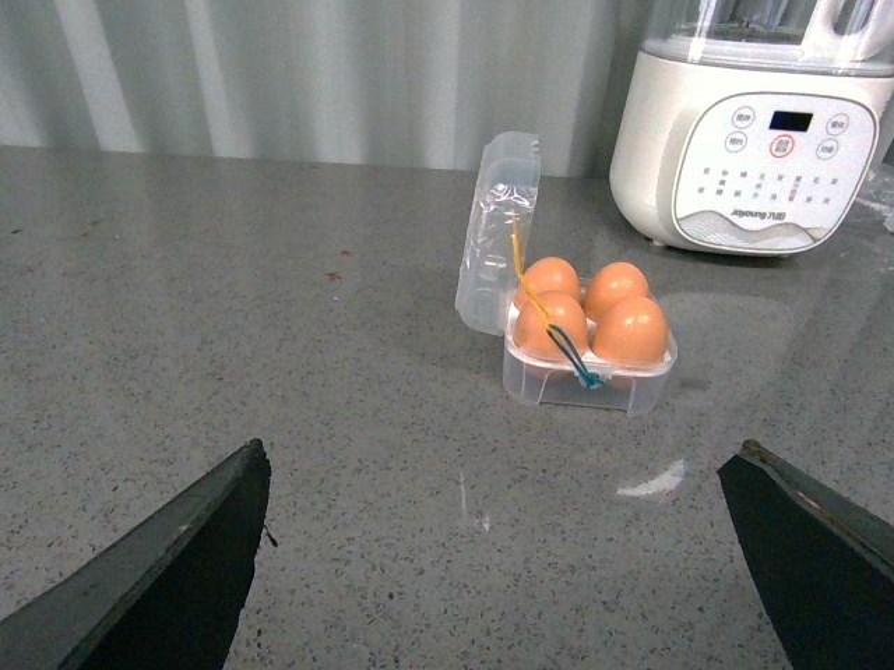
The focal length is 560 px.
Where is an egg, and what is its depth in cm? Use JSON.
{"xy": [632, 331], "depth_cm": 30.8}
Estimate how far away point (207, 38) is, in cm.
67.9
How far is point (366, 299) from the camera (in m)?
0.432
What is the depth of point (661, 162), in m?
0.496
